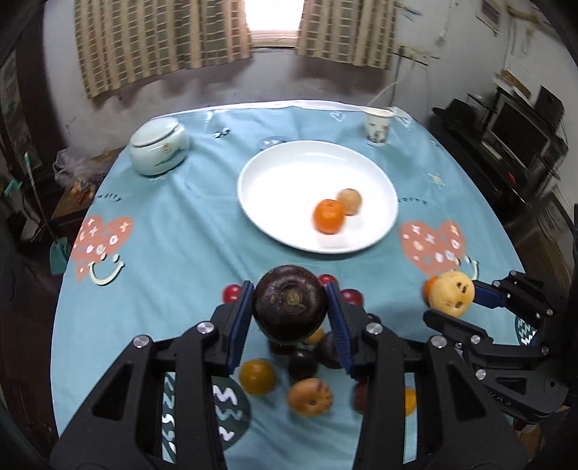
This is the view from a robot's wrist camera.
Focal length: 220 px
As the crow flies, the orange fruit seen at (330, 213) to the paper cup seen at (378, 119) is 0.297 metres.
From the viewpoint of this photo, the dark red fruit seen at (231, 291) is 0.238 metres away.
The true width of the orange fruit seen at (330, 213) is 0.043 metres.
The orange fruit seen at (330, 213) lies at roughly 0.292 metres from the camera.
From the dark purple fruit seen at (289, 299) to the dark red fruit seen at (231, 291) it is 0.150 metres.
